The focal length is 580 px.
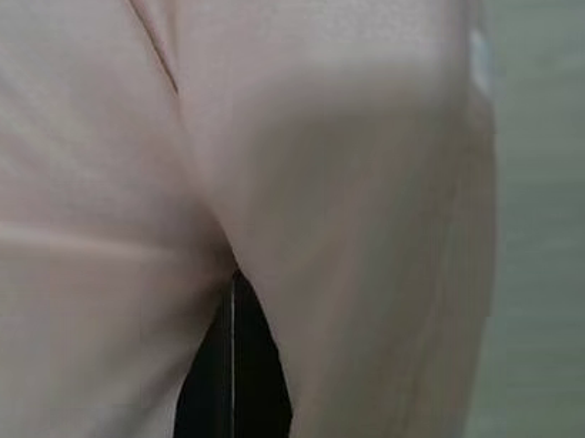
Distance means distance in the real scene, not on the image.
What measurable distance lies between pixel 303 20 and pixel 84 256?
5.2cm

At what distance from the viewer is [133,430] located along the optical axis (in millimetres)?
87

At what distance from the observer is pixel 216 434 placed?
0.067 metres

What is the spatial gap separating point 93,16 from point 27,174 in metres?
0.029

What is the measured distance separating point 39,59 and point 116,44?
13mm

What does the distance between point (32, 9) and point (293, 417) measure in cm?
7.6

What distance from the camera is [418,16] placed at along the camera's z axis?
70mm

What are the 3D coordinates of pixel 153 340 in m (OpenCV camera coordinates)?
(-0.022, 0.019, 0.092)

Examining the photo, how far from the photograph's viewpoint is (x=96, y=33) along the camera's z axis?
0.093 m

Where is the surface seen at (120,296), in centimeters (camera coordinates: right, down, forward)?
(-2.8, 1.3, 9.3)

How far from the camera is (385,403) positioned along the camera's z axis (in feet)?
0.233

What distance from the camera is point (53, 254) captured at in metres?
0.092

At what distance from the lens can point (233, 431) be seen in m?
0.066

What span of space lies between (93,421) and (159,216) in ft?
0.109

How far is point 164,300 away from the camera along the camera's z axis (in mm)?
94

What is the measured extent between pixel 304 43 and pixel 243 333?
0.121 feet

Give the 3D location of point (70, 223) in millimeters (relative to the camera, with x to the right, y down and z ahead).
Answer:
(-37, 1, 93)

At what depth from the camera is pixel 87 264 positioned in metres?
0.093
